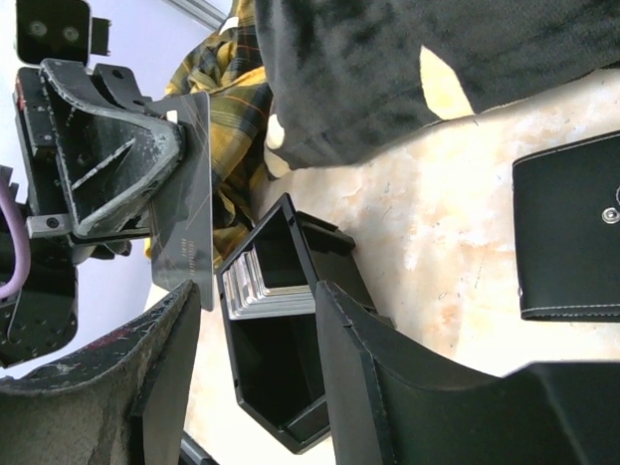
my fingertips and the card holder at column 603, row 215: how far apart?
Straight-line range from the fingertips to the card holder: 8.3 in.
